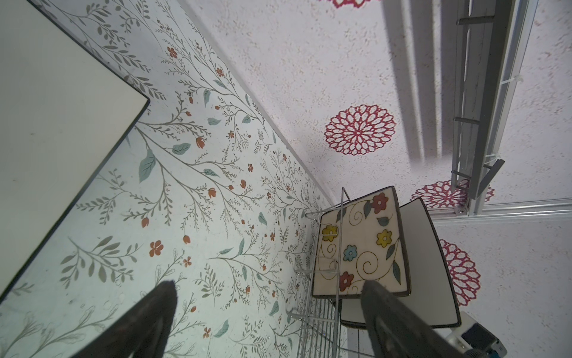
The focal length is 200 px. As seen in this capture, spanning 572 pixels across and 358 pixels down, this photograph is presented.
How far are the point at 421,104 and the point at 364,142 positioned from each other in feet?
0.481

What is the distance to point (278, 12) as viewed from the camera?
0.351 metres

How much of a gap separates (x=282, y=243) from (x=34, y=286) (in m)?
0.360

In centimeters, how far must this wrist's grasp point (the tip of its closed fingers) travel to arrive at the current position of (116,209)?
19.7

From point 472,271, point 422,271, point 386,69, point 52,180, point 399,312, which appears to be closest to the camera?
point 399,312

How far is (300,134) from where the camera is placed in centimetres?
57.4

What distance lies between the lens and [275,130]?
20.83 inches

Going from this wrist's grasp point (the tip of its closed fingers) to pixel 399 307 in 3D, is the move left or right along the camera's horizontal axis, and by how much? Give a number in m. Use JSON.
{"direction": "right", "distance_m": 0.051}

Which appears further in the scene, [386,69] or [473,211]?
[473,211]

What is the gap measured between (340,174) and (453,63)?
0.383 metres

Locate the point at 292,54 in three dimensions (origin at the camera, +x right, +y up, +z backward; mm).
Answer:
(46, 234, -404)

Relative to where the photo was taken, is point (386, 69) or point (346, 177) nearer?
point (386, 69)

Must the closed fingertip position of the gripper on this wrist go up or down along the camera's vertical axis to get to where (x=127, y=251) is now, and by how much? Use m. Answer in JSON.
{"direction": "down", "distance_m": 0.021}

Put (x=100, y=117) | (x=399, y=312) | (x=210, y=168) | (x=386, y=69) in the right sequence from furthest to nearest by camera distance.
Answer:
(x=386, y=69), (x=210, y=168), (x=100, y=117), (x=399, y=312)

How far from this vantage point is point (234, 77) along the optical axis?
1.322 feet

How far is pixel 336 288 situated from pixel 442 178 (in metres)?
0.484

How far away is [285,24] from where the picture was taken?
0.364m

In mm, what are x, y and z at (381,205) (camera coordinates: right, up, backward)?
(243, -55, -432)

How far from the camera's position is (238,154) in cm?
37.6

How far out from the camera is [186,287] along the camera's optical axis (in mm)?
255

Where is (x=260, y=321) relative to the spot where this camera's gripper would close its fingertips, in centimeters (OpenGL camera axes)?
(-1.4, -18.4, -25.8)

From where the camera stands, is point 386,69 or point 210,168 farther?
point 386,69

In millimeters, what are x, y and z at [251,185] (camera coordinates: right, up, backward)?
(-36, -14, -391)

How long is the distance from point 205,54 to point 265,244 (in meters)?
0.345

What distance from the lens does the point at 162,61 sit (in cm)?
28.2

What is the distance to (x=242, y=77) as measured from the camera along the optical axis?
1.443 ft

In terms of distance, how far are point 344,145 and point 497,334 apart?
2.051 feet
